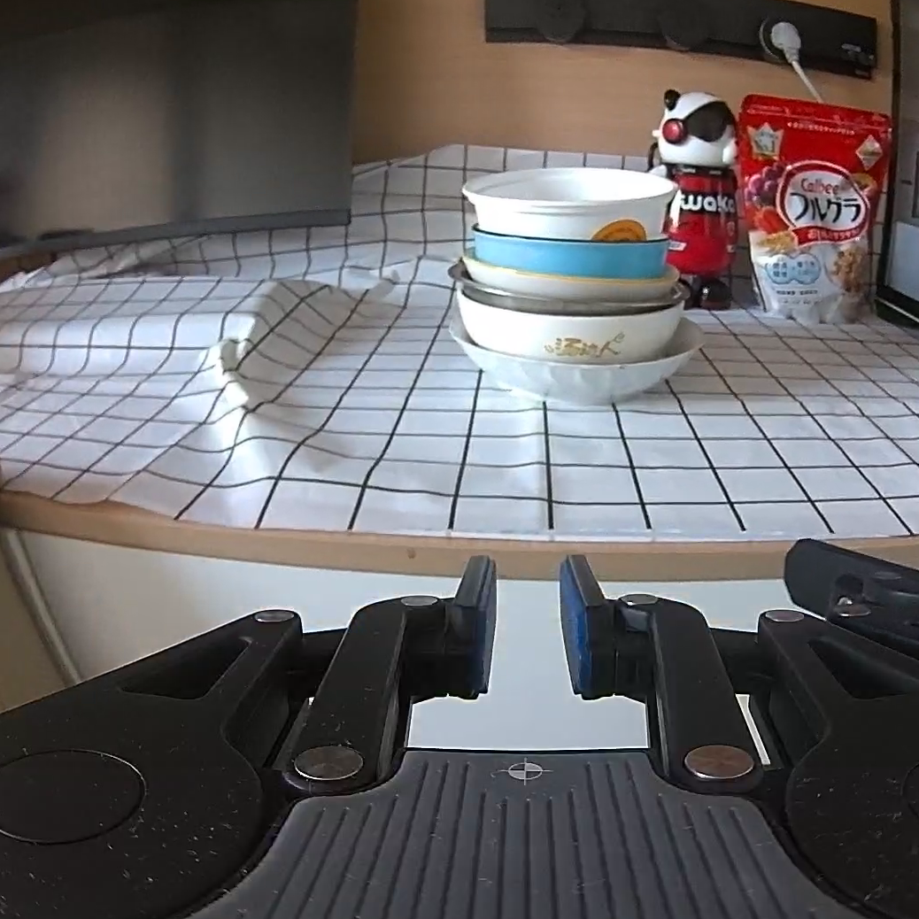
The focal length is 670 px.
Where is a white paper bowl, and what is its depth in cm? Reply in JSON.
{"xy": [587, 203], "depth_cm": 38.7}
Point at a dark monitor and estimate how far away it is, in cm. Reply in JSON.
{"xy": [158, 79], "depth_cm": 61.8}
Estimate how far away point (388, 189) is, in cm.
75.4
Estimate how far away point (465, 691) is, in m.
0.101
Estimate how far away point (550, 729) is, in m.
0.327
